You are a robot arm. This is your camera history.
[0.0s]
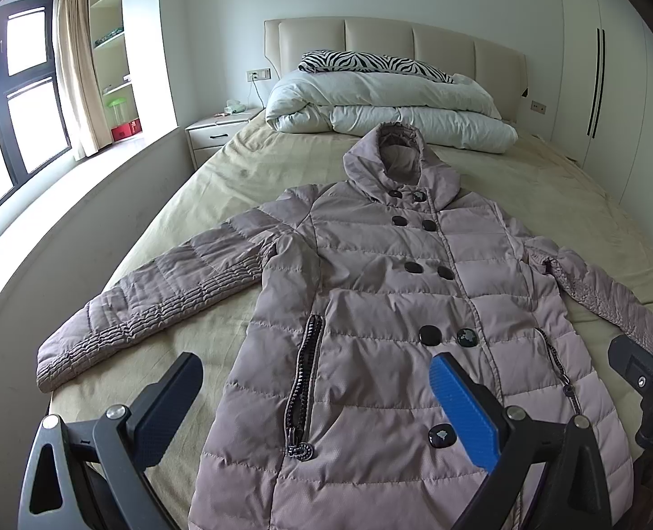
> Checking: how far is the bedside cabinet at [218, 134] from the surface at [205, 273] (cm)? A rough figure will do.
154 cm.
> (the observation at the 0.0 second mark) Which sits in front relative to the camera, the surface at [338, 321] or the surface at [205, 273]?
The surface at [338, 321].
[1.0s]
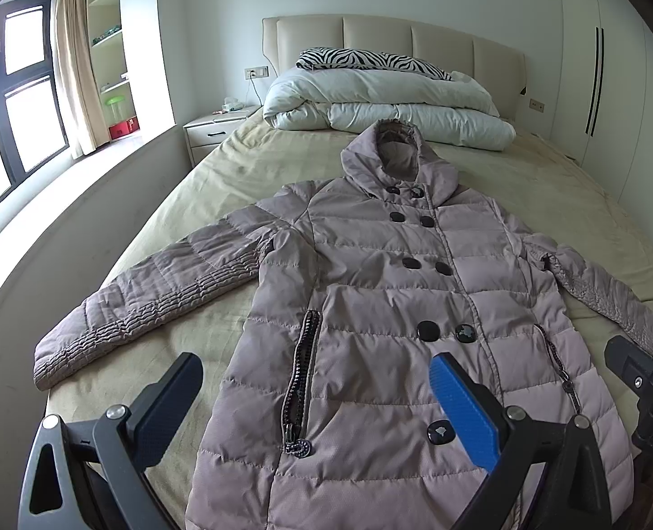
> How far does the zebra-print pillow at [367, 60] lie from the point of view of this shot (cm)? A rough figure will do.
79 cm.
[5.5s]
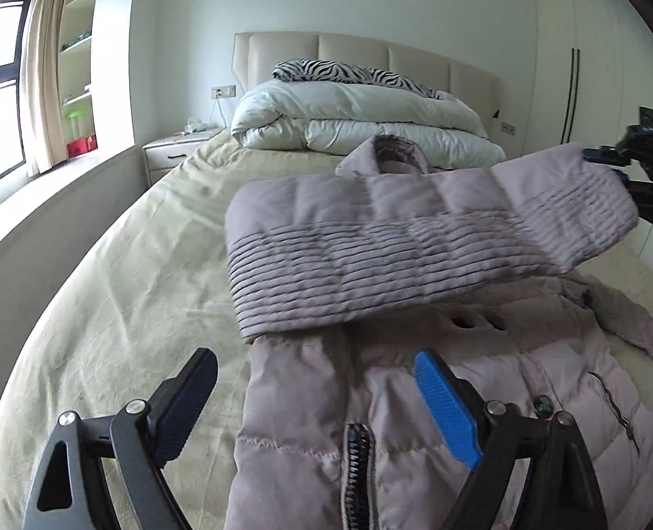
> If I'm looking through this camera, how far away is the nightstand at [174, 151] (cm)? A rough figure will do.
133 cm.
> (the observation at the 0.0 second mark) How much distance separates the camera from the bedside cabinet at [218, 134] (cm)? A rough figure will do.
153 cm.
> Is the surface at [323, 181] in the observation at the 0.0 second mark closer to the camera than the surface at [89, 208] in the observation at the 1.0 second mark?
Yes.
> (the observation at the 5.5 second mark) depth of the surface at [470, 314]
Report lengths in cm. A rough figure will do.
26 cm.
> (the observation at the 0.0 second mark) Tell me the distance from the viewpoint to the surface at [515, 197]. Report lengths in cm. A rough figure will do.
60 cm.
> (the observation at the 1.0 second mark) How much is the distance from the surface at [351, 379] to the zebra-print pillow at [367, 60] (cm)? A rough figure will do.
101 cm.
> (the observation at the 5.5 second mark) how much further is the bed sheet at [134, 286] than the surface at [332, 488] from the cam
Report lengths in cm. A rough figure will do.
15 cm.
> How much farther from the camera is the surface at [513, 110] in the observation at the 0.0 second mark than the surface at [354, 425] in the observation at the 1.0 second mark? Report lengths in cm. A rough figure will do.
124 cm.
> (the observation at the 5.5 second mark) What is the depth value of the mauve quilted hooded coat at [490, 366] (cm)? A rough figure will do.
20 cm.
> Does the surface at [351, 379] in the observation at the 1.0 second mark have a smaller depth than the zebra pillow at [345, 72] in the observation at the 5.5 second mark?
Yes.
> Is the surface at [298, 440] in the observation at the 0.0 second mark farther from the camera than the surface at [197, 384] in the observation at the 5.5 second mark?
Yes.
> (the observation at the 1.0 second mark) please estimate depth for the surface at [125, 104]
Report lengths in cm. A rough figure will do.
140 cm.
